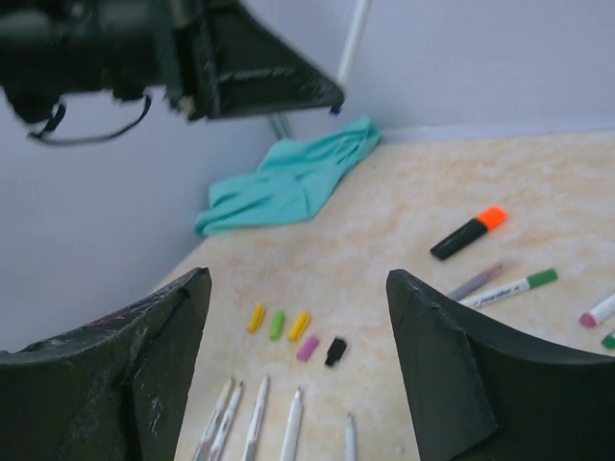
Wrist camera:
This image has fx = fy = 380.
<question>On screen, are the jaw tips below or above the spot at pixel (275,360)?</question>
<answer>The jaw tips appear above the spot at pixel (275,360) in the photo.</answer>
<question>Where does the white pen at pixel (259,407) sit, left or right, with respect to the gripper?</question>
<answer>Going by the photo, left.</answer>
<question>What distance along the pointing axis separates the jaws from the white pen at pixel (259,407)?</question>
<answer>1.3 inches from the fingertips.</answer>
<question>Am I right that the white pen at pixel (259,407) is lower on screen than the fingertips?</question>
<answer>Yes.</answer>
